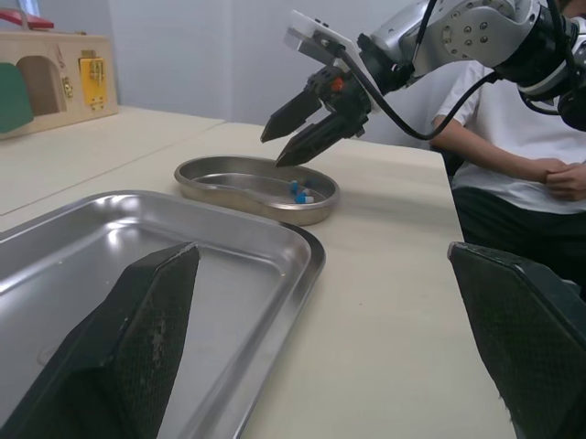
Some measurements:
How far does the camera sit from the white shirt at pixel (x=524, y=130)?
107 cm.
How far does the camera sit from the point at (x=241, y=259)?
28 cm.
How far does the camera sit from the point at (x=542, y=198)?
102 cm.
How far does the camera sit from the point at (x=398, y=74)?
33 cm.
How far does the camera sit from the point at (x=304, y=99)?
35 cm.
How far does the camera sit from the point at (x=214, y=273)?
26 cm.
